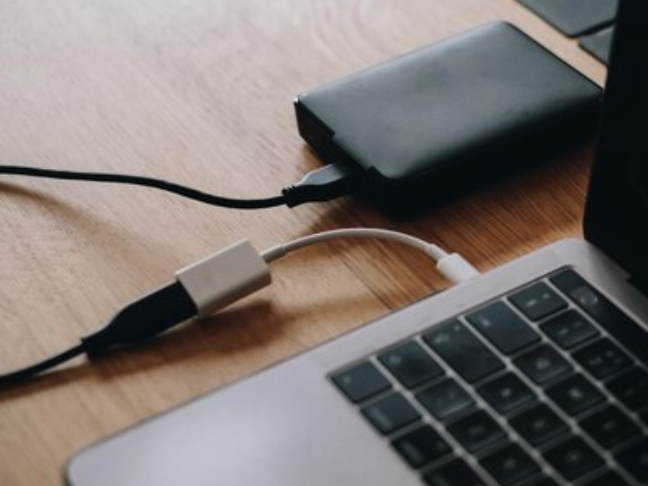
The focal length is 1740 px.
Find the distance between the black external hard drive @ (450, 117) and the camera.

about 64.3 cm

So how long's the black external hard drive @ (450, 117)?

about 11.0 cm

